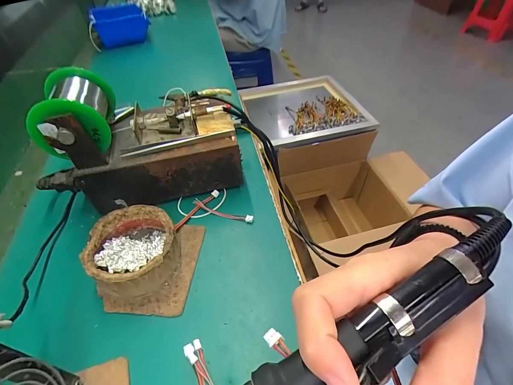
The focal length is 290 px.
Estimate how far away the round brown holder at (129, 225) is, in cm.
28.8
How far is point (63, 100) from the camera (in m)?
0.274
